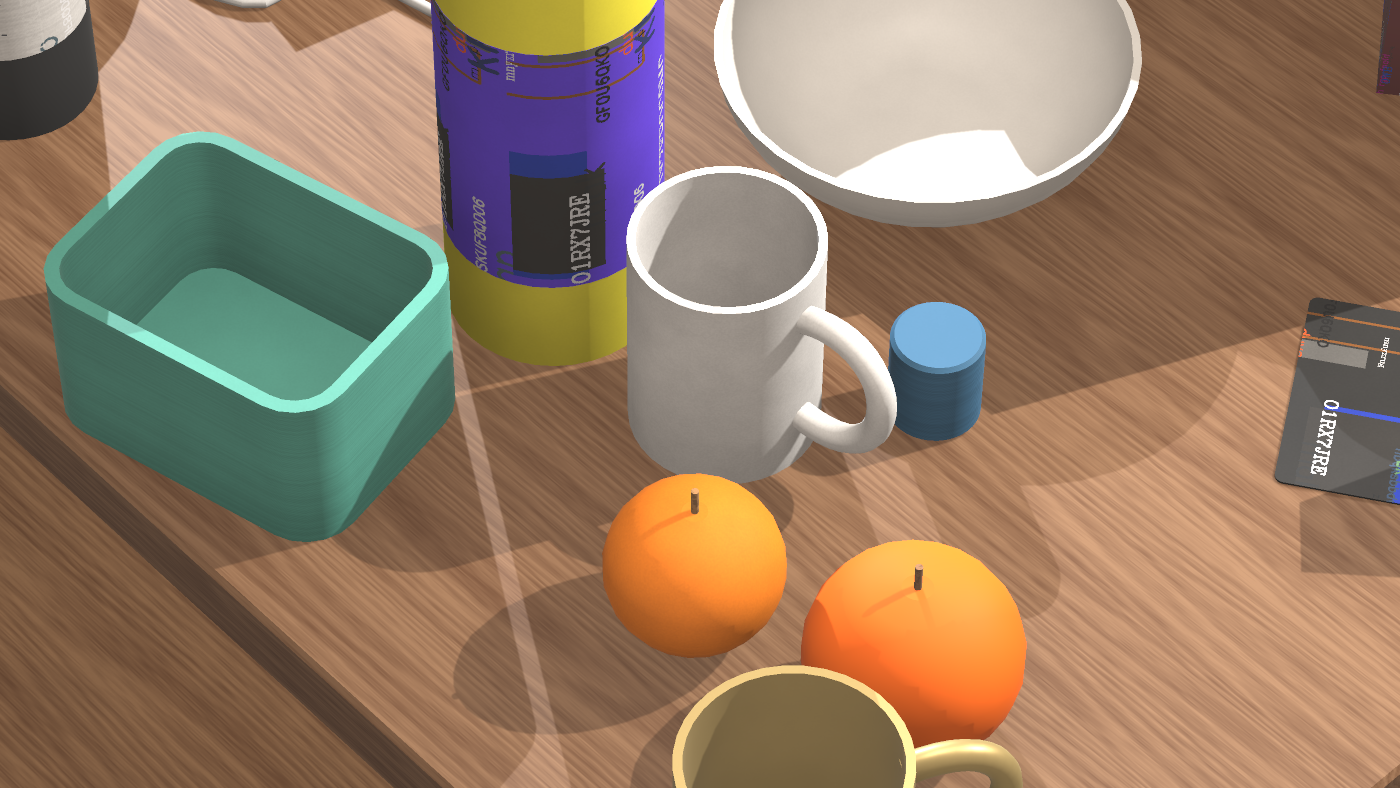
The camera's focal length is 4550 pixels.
1. How far back from the lens is the cylinder at (937, 370)? [metres]
1.51m
2. How far back from the lens is the bin at (260, 317)? [metres]
1.57m
3. How far back from the lens is the mug at (740, 359)? [metres]
1.48m
4. How far back from the lens is the surface at (1339, 423)? [metres]
1.55m
5. How far back from the lens is the bowl at (928, 98)? [metres]
1.64m
6. How far back from the lens is the surface at (1289, 457)? [metres]
1.53m
7. What is the depth value of the surface at (686, 284)? [metres]
1.54m
8. Do you think the surface at (675, 46) or the surface at (784, 686) is closer to the camera?
the surface at (784, 686)
